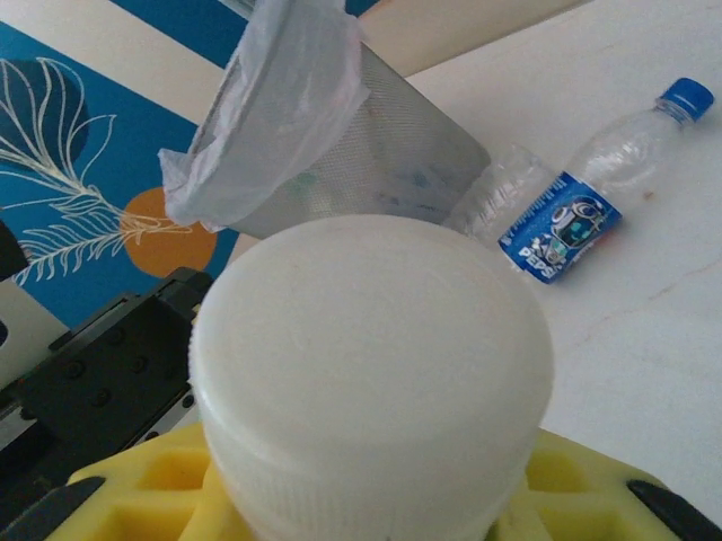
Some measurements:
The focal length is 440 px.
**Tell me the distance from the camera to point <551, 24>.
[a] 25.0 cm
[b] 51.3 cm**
[b]

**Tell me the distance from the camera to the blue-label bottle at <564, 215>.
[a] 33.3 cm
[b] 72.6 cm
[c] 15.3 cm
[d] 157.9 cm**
[a]

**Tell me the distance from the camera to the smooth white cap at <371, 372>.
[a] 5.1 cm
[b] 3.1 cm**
[a]

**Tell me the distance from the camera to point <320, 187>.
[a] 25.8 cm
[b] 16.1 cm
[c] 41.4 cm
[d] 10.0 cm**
[c]

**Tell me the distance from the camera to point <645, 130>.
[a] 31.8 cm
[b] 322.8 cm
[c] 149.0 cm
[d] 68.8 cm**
[a]

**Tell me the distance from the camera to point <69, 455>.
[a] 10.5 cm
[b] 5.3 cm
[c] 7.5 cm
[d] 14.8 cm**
[d]

